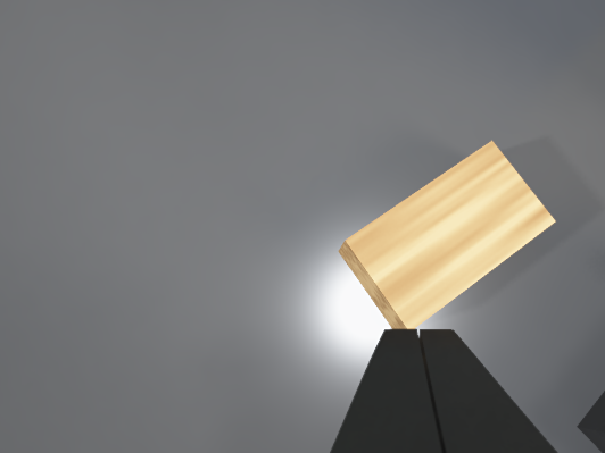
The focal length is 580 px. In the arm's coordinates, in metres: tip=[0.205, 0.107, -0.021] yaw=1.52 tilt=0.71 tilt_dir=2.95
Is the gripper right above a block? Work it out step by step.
Block: pixel (445, 237)
Spot straight below the gripper: (375, 343)
Offset right in the image ≈ 0.018 m
Offset up in the image ≈ 0.030 m
Image right, in the arm's axes = (cos(yaw), sin(yaw)) = (cos(1.52), sin(1.52)) = (0.051, 0.999)
Image up, in the arm's axes = (-sin(yaw), cos(yaw)) = (-0.999, 0.051)
Move = offset right × image right + offset up × image up = 0.018 × (0.051, 0.999) + 0.030 × (-0.999, 0.051) = (-0.029, 0.020) m
Goal = tip + move = (0.205, 0.107) + (-0.029, 0.020) = (0.176, 0.127) m
Length of the move = √((-0.029)² + 0.020²) = 0.035 m
Lined up (within 0.02 m)? 0.035 ≥ 0.02, so no
